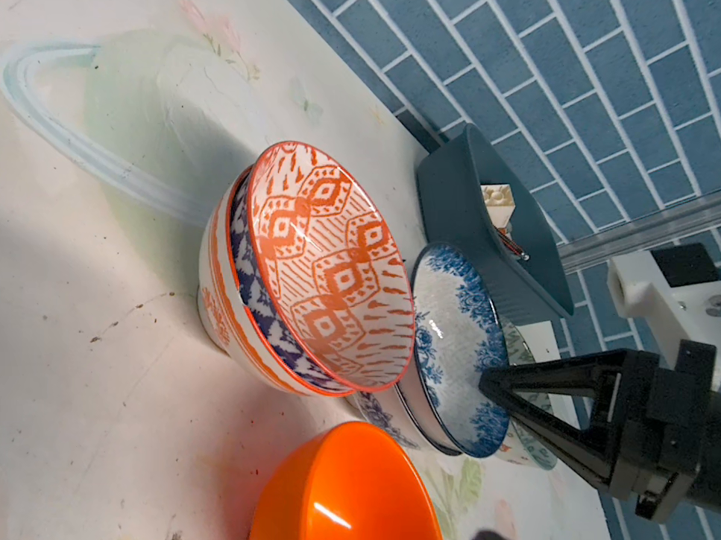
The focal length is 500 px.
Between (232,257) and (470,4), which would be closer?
(232,257)

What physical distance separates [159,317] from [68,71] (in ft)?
0.43

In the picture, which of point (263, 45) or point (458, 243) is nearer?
point (263, 45)

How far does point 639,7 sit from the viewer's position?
24.48 inches

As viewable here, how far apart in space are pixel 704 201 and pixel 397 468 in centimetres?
79.8

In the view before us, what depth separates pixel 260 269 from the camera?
196 mm

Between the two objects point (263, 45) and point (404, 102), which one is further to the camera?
point (404, 102)

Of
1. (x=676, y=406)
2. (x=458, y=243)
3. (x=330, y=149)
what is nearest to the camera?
(x=676, y=406)

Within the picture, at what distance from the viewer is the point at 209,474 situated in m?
0.23

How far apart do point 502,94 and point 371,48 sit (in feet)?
0.62

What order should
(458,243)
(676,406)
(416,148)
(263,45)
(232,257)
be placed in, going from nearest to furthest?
(232,257)
(676,406)
(263,45)
(458,243)
(416,148)

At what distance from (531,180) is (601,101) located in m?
0.14

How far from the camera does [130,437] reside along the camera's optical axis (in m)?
0.20

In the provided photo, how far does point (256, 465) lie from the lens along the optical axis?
25.7cm

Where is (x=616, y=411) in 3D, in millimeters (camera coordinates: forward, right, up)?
(285, 115, -63)

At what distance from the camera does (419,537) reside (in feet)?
0.89

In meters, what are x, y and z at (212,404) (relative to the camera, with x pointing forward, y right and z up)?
(0.244, -0.076, -0.064)

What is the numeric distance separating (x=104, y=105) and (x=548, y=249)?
662mm

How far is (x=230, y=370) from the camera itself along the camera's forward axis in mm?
261

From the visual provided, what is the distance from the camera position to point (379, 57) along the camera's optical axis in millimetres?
612

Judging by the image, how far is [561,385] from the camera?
0.33 m

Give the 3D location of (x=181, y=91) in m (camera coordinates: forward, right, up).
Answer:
(0.303, -0.116, 0.108)

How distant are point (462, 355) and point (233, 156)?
0.640 ft
